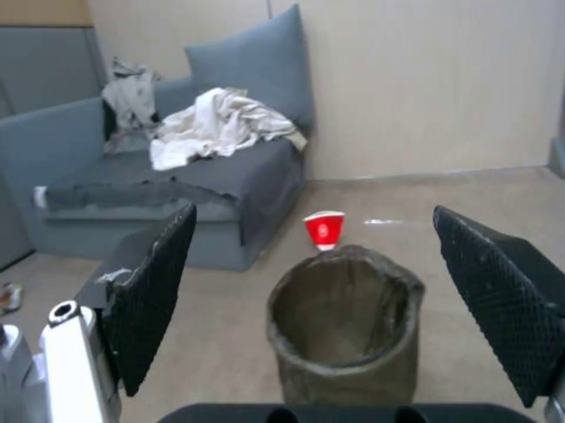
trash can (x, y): (344, 329)
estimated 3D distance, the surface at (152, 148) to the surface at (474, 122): 150 centimeters
